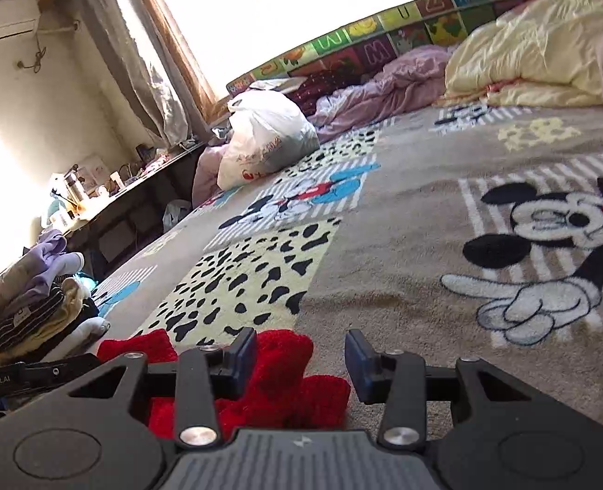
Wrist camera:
greater camera distance (the point at (49, 55), the point at (389, 68)): the point at (49, 55)
viewer distance to the point at (63, 221): 1.35 meters
the point at (191, 78) distance from viewpoint: 1.74 meters
